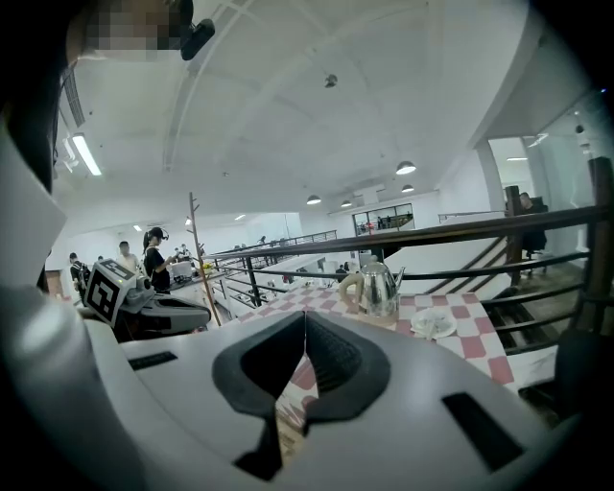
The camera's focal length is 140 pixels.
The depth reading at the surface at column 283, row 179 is 4.99 m.
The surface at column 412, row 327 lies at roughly 0.37 m from the camera.
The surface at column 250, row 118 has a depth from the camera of 2.36 m.
